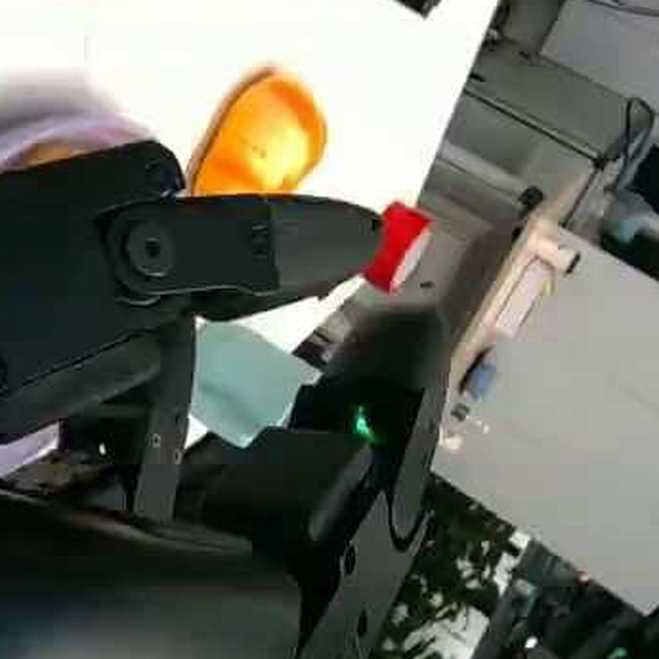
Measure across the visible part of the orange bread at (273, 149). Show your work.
Physical size ≈ 6.3 cm
Opposite edges: (214, 120), (311, 169)
Apparent size = √((311 − 214)² + (169 − 120)²) = 109 px
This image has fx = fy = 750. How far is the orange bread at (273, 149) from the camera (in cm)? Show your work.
Distance = focal length × physical size / apparent size = 750 × 6.3 / 109 = 43.3 cm
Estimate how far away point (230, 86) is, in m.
0.41
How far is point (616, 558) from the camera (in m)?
2.38
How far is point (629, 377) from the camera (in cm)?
206.1
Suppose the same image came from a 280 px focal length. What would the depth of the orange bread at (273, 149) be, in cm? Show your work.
Distance = focal length × physical size / apparent size = 280 × 6.3 / 109 = 16.2 cm
